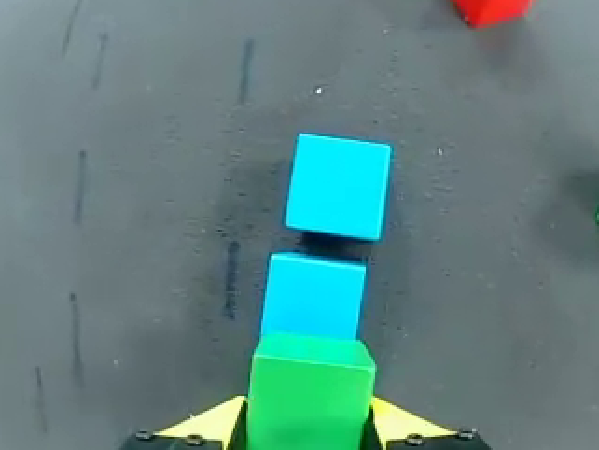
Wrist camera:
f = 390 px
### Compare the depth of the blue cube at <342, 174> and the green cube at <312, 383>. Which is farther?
the blue cube

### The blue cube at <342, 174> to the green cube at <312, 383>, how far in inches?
2.5 inches

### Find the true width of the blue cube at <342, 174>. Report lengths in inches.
1.2 inches

